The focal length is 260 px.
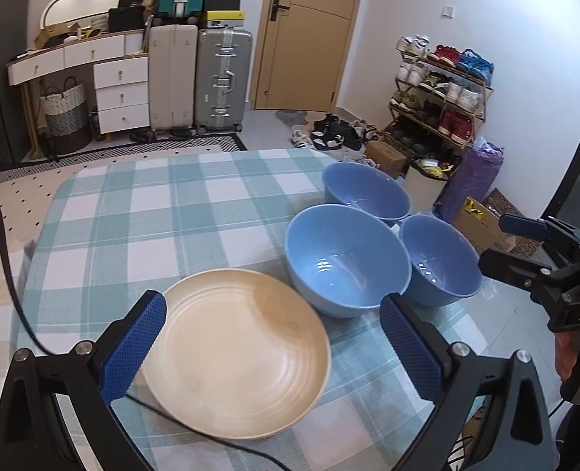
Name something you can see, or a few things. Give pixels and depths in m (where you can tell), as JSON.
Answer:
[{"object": "checked tablecloth", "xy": [153, 215], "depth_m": 0.479}, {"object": "black cable", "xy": [5, 249]}]

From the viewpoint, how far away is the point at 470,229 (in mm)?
1293

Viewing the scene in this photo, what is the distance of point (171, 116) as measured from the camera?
5.634 ft

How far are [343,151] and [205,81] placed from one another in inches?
53.68

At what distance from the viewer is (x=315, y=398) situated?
0.266m

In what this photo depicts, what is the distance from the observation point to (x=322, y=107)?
298.9 cm

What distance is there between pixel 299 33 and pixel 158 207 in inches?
105.25

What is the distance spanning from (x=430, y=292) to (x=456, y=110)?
1989mm

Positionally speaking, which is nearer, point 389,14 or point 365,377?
point 365,377

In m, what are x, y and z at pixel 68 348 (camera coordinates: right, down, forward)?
(-0.314, 0.173, 0.246)

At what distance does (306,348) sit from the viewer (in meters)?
0.337

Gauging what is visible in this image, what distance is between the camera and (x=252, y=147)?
6.384ft

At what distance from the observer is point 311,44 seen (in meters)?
2.291

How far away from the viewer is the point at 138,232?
1.437 feet

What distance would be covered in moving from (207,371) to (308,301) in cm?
17.0

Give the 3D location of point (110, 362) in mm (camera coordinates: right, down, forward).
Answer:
(-54, 40, 58)

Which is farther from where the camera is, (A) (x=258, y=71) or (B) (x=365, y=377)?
(A) (x=258, y=71)
